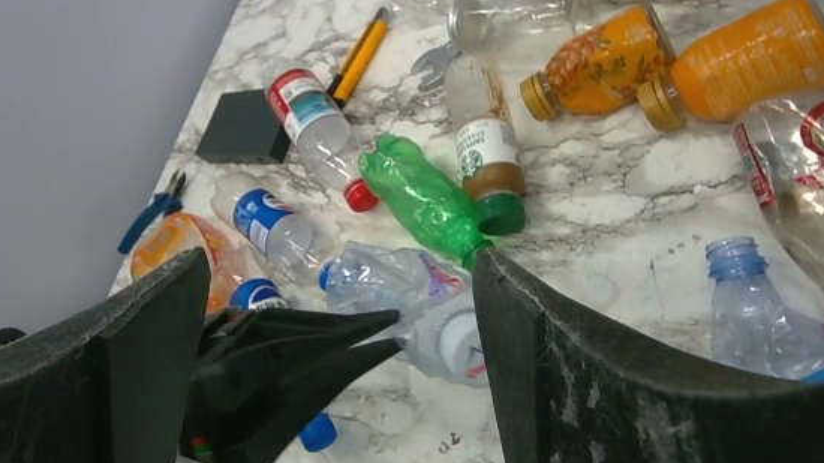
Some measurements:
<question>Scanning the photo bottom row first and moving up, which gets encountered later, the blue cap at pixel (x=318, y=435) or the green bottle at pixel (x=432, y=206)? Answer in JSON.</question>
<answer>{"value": "the green bottle"}</answer>
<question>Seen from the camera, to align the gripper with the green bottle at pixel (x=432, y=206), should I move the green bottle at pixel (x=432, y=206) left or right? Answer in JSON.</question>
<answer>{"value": "left"}</answer>
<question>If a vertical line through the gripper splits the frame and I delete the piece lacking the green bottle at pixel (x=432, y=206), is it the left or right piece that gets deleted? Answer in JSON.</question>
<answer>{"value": "left"}</answer>
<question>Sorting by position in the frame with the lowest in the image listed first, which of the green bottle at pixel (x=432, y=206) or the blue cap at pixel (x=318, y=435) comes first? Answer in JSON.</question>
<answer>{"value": "the blue cap"}</answer>
